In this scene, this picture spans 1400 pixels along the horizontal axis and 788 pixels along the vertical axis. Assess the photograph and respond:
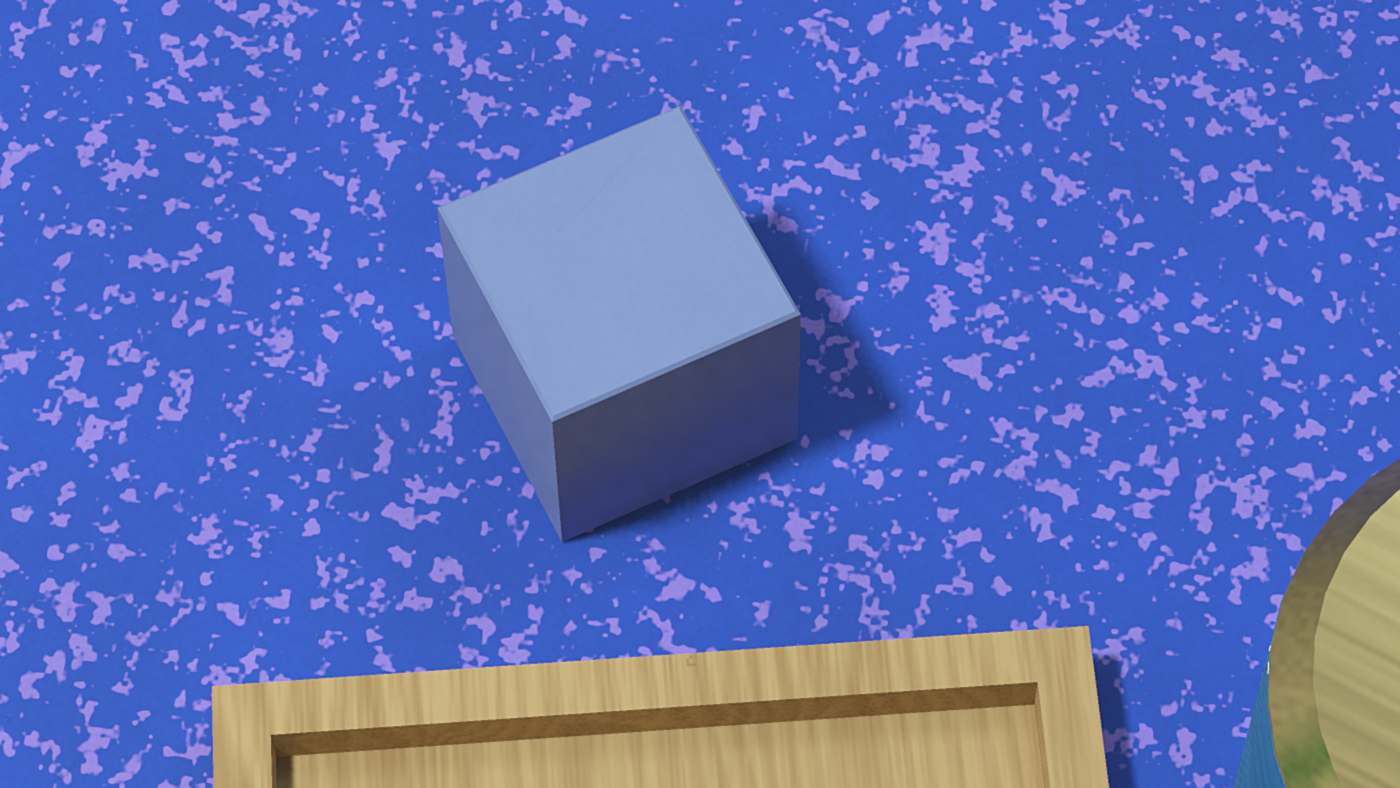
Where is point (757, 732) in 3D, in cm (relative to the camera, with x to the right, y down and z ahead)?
(0.7, 4.4, 55.5)

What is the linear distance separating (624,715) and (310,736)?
4.0cm

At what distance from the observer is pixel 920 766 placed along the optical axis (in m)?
0.55

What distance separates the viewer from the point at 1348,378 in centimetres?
58.3

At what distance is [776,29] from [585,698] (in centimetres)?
11.2

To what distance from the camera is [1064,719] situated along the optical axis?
1.797 ft

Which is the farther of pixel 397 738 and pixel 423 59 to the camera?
pixel 423 59

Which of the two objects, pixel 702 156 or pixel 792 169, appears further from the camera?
pixel 792 169

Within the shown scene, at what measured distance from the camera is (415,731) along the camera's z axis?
21.66 inches

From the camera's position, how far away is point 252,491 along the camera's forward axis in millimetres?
576

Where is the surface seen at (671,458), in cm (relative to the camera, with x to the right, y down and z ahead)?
(-0.4, 0.9, 56.6)

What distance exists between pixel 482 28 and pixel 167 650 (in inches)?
4.13

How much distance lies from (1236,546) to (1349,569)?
0.451ft

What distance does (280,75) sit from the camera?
0.61 metres

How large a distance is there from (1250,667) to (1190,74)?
0.302 ft

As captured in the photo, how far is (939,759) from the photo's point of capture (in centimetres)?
55.3

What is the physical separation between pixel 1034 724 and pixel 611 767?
0.06 metres

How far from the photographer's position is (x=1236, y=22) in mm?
610

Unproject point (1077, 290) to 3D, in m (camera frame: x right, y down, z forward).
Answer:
(0.052, -0.014, 0.589)

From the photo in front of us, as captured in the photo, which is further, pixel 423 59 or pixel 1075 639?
pixel 423 59

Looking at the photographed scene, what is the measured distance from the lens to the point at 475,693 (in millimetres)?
550
